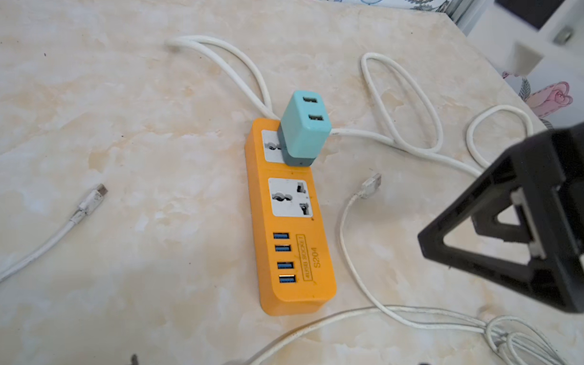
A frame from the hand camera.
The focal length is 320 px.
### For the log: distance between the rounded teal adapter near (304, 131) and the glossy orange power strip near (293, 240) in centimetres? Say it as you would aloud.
Eight centimetres.

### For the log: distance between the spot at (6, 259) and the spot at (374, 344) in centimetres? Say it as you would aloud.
Twenty-six centimetres.

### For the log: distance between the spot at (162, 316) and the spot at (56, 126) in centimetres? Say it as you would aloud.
Eighteen centimetres.

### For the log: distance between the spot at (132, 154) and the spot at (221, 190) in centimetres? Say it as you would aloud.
Eight centimetres.

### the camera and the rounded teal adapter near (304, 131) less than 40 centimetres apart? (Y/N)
Y.

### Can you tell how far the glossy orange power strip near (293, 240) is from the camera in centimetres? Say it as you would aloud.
Twenty-four centimetres.

